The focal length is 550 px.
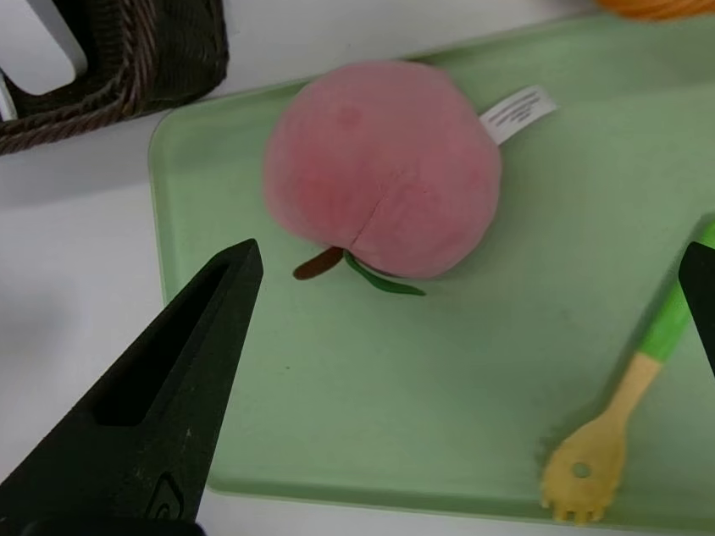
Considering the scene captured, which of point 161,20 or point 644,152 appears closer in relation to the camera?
point 644,152

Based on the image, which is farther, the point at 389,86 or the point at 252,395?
the point at 252,395

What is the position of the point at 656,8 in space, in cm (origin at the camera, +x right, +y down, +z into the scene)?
(10.9, -9.5, 19.1)

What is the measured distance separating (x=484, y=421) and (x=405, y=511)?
0.078 m

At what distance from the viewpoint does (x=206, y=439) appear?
9.3 centimetres

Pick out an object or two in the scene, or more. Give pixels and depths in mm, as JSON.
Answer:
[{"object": "green handle", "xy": [669, 324], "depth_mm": 256}, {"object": "pink plush peach", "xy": [382, 168], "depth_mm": 244}]

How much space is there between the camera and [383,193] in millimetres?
247

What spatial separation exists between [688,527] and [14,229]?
0.538m

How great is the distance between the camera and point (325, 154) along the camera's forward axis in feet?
0.828

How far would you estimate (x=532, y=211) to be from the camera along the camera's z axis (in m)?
0.297

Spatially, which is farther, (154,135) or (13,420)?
(13,420)

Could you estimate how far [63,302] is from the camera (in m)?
0.472

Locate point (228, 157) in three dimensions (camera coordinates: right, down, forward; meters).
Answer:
(-0.086, -0.075, 0.388)

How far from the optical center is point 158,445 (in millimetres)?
75

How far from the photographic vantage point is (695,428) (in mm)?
263

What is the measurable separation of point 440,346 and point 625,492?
0.129m

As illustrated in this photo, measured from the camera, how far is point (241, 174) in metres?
0.384

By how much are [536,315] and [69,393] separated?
386mm
